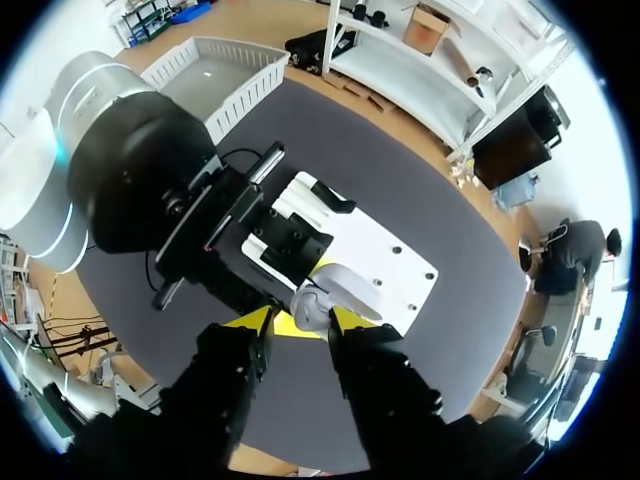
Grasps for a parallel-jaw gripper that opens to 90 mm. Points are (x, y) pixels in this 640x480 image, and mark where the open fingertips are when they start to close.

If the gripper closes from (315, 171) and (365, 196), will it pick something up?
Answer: No

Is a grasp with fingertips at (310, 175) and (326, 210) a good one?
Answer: No

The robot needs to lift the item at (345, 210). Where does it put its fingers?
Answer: [[310, 182], [352, 219]]

